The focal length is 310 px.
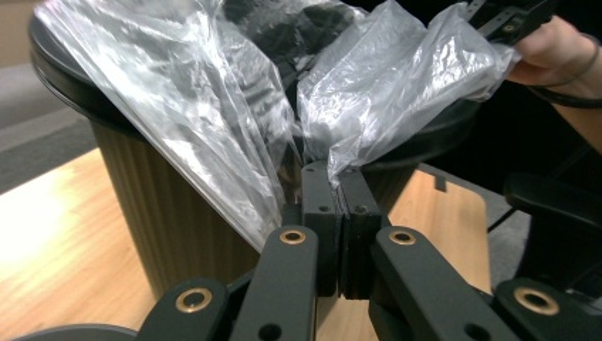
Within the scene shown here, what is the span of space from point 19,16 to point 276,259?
1815 mm

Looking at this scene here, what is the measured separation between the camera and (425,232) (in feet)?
1.504

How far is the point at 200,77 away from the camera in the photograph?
0.137 meters

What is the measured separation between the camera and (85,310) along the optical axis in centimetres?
29.6

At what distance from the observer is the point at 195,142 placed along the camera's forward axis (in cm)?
11.7

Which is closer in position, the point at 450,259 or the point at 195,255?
the point at 195,255

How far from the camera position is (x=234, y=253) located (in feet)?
0.599

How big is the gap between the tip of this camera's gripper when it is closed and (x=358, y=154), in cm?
2.0

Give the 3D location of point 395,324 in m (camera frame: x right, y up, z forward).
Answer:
(0.022, -0.035, 0.071)

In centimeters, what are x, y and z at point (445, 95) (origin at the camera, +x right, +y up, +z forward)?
(6.5, 3.4, 13.9)

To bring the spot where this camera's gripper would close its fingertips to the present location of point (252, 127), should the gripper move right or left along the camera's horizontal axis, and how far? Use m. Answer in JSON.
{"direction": "left", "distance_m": 0.030}

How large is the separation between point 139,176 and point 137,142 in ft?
0.111

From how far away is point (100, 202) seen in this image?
15.80 inches

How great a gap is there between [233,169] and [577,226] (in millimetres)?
473

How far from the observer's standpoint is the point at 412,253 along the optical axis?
67 millimetres

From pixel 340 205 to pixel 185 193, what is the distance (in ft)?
0.342

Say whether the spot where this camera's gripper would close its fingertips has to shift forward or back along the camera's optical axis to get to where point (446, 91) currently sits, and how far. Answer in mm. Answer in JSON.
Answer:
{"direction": "forward", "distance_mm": 26}

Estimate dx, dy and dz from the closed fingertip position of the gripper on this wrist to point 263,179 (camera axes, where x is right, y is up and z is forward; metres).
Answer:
(-0.025, 0.004, 0.011)

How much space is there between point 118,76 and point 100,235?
316mm

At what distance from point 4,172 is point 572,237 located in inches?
71.19

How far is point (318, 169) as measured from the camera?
0.373 feet

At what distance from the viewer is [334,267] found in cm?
8.3

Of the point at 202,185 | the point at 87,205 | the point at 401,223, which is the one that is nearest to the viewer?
the point at 202,185

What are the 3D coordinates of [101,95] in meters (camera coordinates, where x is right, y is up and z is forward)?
(-0.078, 0.029, 0.119)

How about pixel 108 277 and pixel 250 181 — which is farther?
pixel 108 277

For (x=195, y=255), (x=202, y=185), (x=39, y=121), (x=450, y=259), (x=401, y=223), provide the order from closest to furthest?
(x=202, y=185) < (x=195, y=255) < (x=450, y=259) < (x=401, y=223) < (x=39, y=121)
